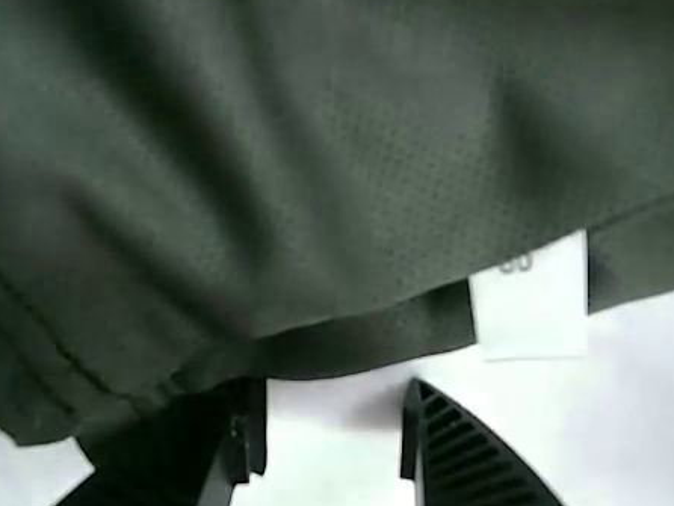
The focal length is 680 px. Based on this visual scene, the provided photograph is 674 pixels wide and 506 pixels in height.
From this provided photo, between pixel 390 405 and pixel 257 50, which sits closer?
pixel 257 50

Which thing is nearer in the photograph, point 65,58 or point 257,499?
point 65,58

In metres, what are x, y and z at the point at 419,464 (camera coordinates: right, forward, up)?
(0.013, 0.104, -0.032)

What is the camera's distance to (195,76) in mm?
94

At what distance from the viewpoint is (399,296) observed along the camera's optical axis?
0.348 feet

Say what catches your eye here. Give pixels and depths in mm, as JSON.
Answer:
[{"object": "white tag", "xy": [532, 298], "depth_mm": 108}]

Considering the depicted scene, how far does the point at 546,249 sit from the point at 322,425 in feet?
0.161

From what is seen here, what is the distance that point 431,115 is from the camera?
100 mm

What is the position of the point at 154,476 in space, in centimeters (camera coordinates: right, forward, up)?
(-2.7, 9.7, -3.3)

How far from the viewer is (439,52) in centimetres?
9.9

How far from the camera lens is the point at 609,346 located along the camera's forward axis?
0.120 metres

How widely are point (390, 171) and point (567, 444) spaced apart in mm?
64

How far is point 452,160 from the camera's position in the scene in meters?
0.101

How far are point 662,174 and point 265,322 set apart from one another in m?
0.062

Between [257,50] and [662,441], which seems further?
[662,441]

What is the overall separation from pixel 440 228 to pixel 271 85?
0.032m

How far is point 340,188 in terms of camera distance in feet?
0.331

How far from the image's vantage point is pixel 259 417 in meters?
0.117
